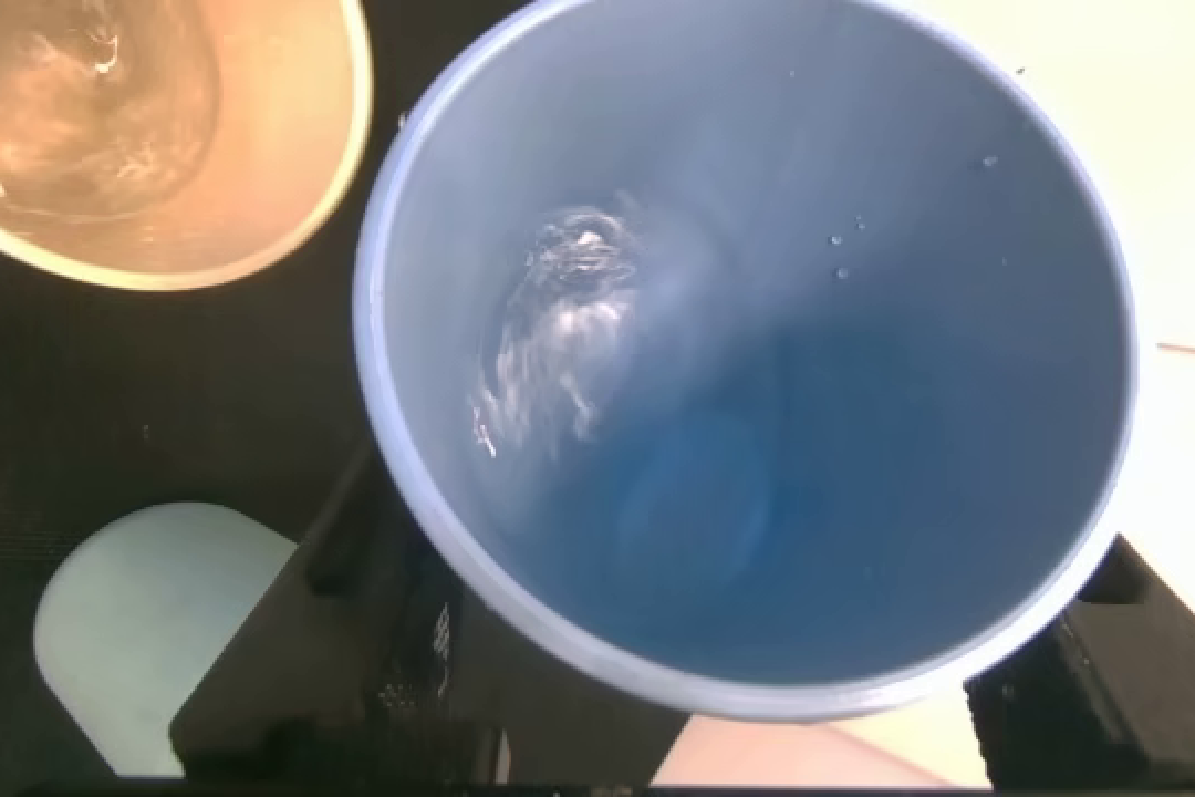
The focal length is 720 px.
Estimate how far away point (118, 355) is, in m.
0.207
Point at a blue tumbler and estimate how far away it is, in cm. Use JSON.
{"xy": [749, 353], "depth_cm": 13.3}
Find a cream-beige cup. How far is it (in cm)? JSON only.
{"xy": [151, 133], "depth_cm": 17.8}
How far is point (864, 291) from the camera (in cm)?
11.5
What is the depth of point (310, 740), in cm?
6.5
